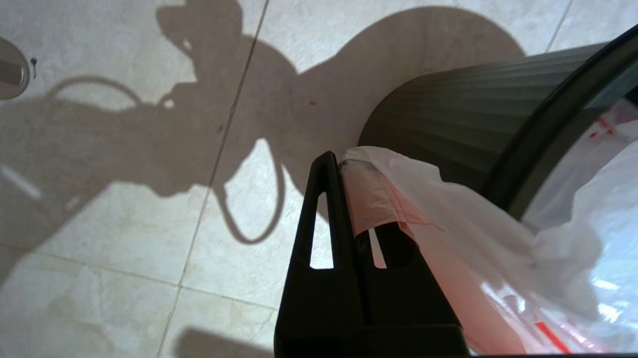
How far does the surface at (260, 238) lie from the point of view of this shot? 40.1 centimetres.
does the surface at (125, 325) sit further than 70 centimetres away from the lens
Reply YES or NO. NO.
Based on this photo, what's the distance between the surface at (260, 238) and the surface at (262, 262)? 2.9 centimetres.
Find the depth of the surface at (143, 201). 37.3 centimetres.
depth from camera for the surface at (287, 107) 36.9 centimetres.
